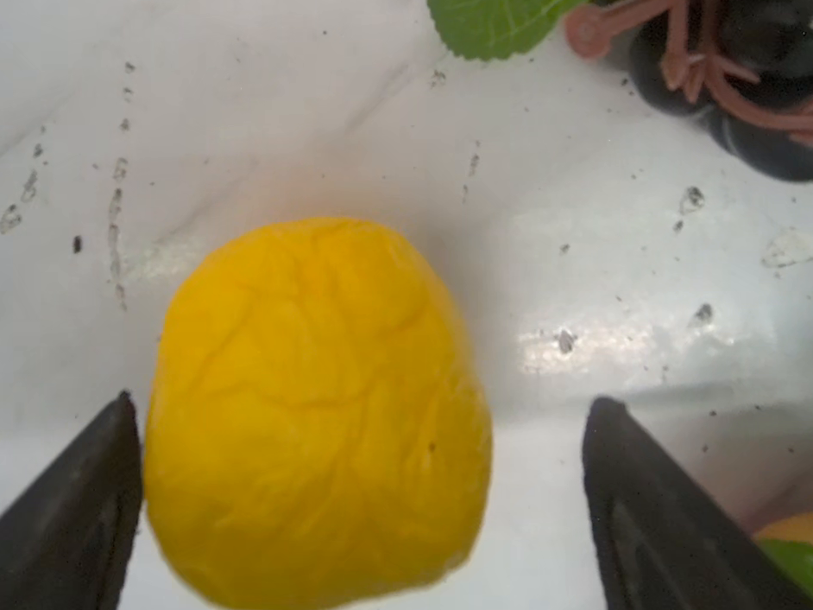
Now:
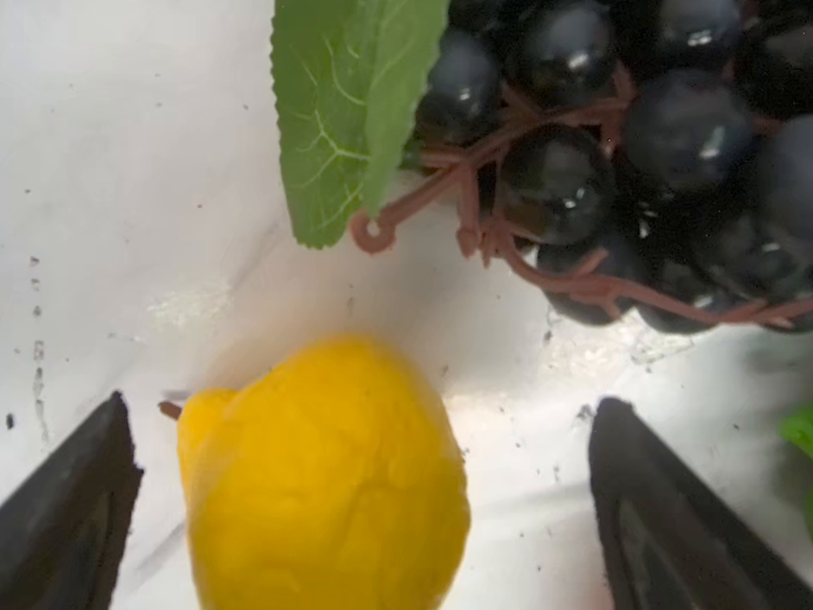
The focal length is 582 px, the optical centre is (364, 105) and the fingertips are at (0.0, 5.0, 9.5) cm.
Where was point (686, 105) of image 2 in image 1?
out of view
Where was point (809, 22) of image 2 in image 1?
out of view
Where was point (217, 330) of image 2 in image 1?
[325, 172]
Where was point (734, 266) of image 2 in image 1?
out of view
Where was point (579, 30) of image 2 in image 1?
out of view
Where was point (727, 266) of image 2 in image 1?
out of view
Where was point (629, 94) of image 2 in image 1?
out of view
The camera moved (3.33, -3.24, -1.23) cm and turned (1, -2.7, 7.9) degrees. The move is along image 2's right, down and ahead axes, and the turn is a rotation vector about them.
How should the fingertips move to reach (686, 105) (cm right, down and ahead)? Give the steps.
In image 1: out of view, so can't triangulate
Estimated depth ~ 8.6 cm
Right of the camera = (x - centre x) * depth / focal length = (686 - 364) * 8.6 / 582 = 4.8 cm
Down from the camera = (y - centre y) * depth / focal length = (105 - 105) * 8.6 / 582 = 0.0 cm
Offset = (right, down, depth) - fingertips = (4.8, 0.0, 8.6) - (0.0, 5.0, 9.5) = (4.8, -5.0, -0.9) cm
Would the fingertips close on that exact spot? no
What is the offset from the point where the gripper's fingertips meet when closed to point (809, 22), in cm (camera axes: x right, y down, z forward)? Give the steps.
In image 1: out of view, so can't triangulate
Estimated depth ~ 9.2 cm
Right of the camera = (x - centre x) * depth / focal length = (809 - 364) * 9.2 / 582 = 7.0 cm
Down from the camera = (y - centre y) * depth / focal length = (22 - 105) * 9.2 / 582 = -1.3 cm
Offset = (right, down, depth) - fingertips = (7.0, -1.3, 9.2) - (0.0, 5.0, 9.5) = (7.0, -6.3, -0.3) cm
Would the fingertips close on that exact spot? no
